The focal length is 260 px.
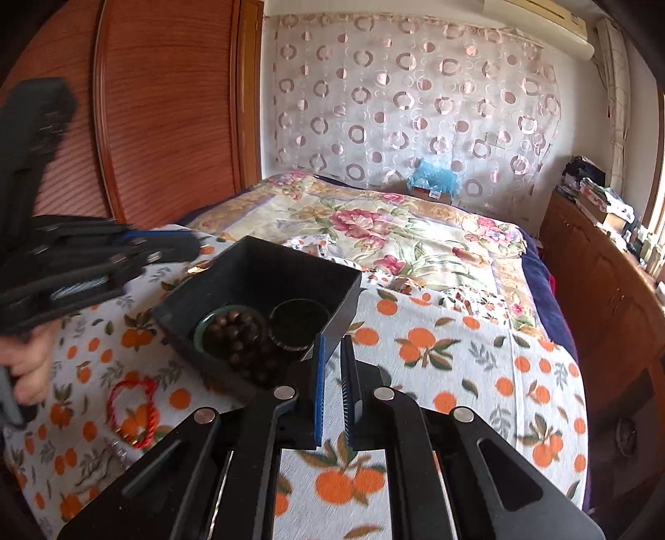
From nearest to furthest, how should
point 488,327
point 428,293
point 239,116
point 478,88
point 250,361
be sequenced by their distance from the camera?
point 250,361
point 488,327
point 428,293
point 239,116
point 478,88

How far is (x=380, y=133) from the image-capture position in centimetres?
167.1

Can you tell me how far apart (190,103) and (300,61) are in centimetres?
127.1

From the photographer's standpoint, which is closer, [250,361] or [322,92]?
[250,361]

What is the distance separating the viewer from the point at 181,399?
0.545 feet

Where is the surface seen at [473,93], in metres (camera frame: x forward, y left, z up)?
(1.220, -0.990, 1.300)

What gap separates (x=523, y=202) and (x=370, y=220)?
4.566 feet

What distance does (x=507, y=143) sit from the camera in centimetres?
130.3

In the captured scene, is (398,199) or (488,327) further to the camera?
(398,199)

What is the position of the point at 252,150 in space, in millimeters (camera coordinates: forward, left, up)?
(1975, 688, 1136)

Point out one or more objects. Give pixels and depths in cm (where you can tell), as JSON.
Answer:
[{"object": "black box", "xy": [266, 270], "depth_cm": 25.0}, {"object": "thin metal bangle", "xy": [297, 324]}, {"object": "wooden panel", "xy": [166, 124], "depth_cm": 70.2}, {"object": "red cord bracelet", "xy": [133, 409]}]

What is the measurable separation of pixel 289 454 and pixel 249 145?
2.275 meters

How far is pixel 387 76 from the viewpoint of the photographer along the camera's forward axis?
54.13 inches

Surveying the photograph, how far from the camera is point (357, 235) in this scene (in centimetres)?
94.4

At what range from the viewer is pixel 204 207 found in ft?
3.220

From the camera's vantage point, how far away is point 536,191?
1375 mm

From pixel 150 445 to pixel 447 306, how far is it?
23.41 inches

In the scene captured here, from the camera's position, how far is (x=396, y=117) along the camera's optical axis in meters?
1.555
